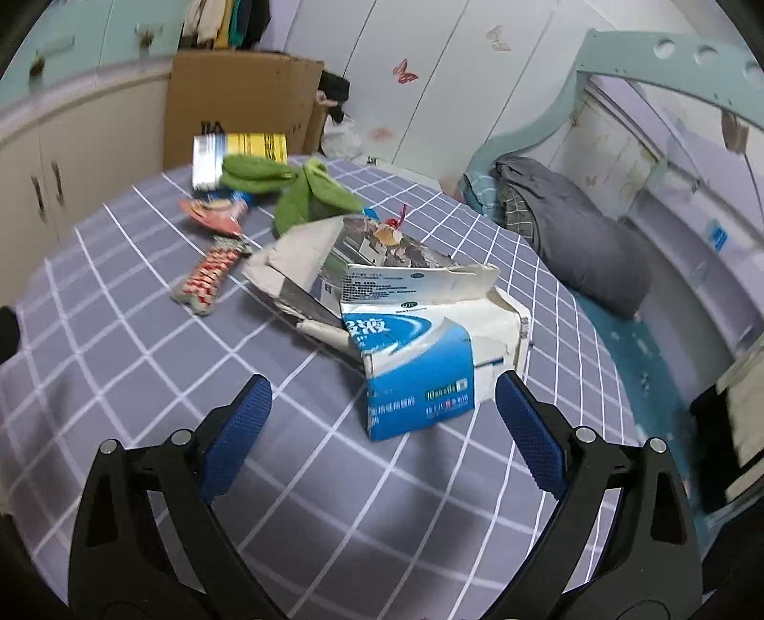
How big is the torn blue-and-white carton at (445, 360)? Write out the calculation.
Physical size ≈ 8.0 cm
Edges: (425, 268), (458, 414)
Size in pixels = √((458 − 425)² + (414 − 268)²) = 150 px
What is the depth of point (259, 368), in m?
0.139
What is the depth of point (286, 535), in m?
0.086
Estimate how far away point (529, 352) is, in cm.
21.9
